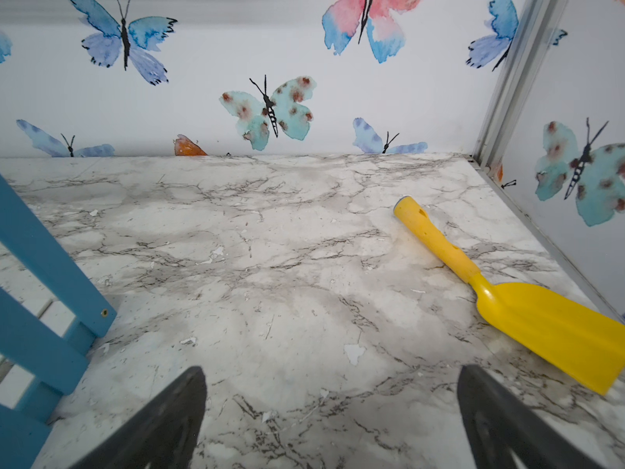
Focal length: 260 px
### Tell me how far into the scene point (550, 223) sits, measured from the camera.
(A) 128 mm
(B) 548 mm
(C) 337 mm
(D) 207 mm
C

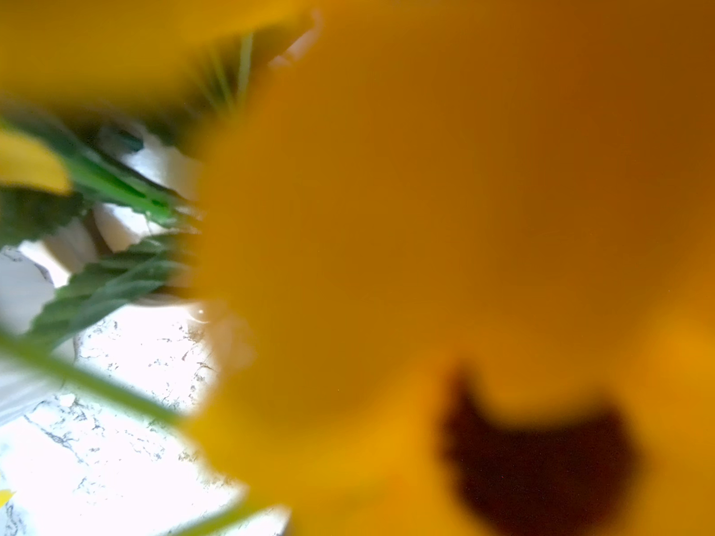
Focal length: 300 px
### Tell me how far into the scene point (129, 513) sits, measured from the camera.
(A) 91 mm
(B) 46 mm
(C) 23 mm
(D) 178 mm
D

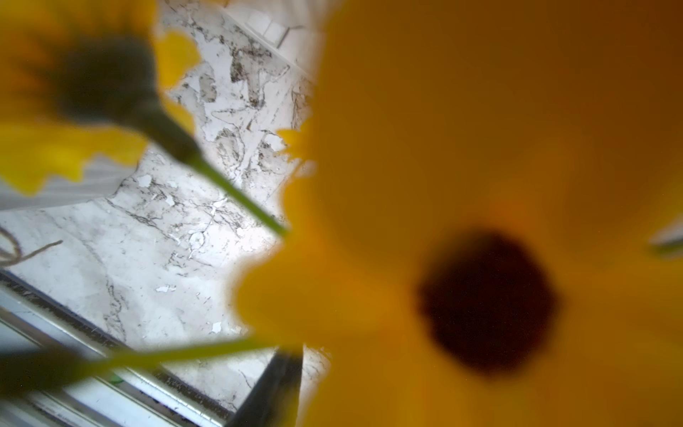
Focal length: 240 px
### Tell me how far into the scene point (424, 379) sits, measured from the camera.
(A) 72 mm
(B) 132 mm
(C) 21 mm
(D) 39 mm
A

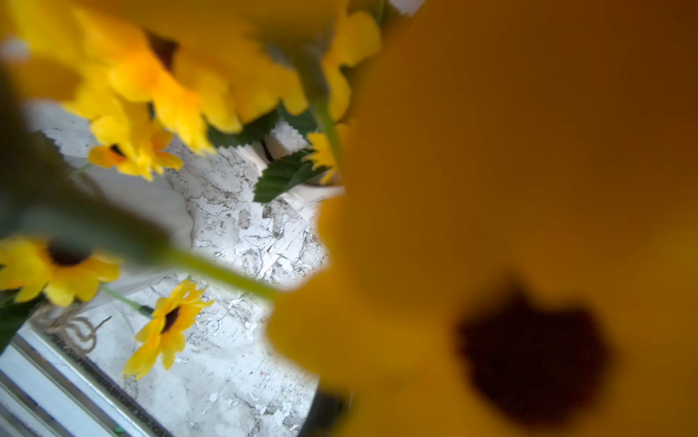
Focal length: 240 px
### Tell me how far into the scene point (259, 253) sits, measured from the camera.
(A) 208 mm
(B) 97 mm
A

